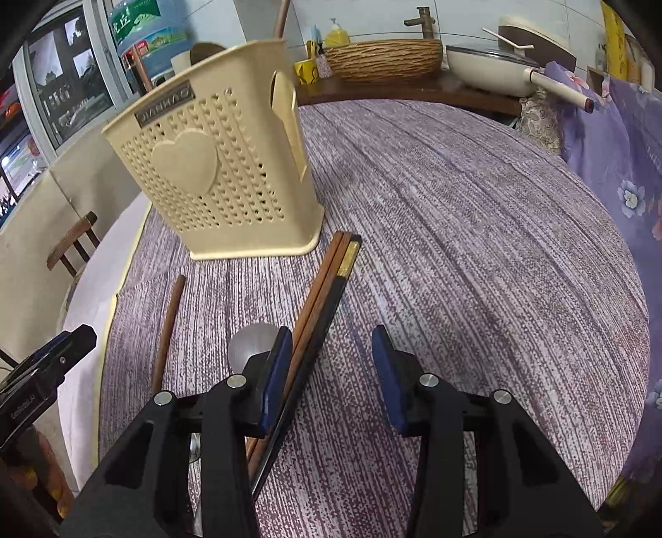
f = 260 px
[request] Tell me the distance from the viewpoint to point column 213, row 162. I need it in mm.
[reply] about 137 mm
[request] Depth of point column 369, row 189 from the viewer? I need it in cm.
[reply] about 23.6 cm
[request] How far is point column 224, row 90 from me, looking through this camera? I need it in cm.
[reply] about 9.9 cm
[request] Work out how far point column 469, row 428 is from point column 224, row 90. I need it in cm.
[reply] about 17.8 cm
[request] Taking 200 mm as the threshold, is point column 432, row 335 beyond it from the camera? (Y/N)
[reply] N
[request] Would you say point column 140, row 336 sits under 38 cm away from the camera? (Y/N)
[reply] Y
